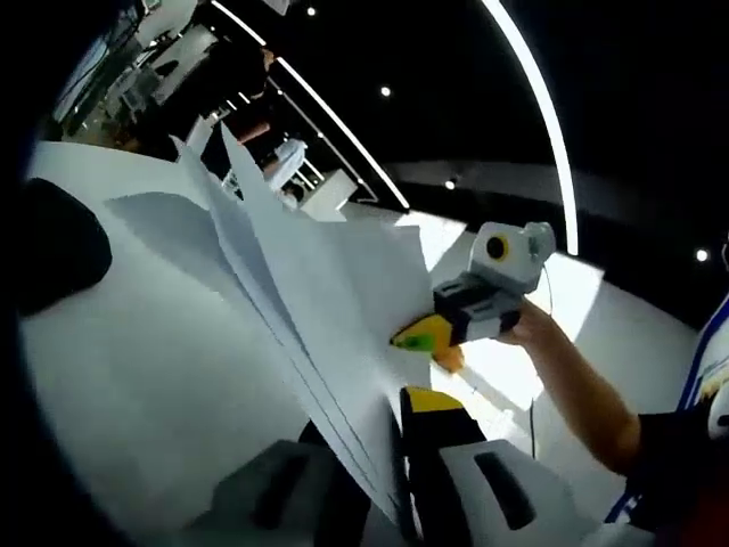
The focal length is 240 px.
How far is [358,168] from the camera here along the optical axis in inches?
198.37

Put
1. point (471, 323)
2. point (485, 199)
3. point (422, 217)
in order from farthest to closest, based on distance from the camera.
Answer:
point (422, 217), point (485, 199), point (471, 323)

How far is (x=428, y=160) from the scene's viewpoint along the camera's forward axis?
3250 mm

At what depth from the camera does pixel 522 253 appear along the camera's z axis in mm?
205

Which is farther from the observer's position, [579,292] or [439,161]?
[439,161]

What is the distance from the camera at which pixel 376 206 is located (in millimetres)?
5992

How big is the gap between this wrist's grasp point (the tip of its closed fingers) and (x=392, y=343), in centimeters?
6.0

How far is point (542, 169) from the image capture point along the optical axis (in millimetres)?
1895

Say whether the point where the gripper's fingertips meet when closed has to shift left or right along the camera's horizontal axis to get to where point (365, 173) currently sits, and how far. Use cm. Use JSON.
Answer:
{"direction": "left", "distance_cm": 45.2}

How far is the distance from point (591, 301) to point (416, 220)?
3462 millimetres

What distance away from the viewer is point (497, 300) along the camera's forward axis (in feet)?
0.706

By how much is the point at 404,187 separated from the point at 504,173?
7.604 ft

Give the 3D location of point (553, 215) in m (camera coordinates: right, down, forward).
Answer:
(1.955, -0.684, 2.248)

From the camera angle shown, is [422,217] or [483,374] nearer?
[483,374]

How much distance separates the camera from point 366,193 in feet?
19.534

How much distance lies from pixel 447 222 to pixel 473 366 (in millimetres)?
2552

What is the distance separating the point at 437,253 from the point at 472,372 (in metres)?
1.963

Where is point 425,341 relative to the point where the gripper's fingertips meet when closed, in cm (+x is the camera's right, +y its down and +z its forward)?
(3.5, 0.3, 6.1)

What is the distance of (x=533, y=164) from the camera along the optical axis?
195.4cm

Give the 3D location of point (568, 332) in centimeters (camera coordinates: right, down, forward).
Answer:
(188.2, 58.9, 188.4)

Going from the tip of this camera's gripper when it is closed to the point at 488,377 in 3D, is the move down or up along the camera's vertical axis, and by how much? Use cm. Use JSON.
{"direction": "down", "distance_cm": 102.7}

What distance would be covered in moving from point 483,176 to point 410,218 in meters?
2.236

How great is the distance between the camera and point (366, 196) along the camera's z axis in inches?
240.02

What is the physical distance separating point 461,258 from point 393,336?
339.3 cm

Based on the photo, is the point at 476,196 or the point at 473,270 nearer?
the point at 473,270

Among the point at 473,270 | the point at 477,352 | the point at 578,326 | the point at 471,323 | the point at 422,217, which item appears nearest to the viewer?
the point at 471,323

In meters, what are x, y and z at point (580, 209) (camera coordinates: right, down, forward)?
(2.044, -0.686, 1.833)
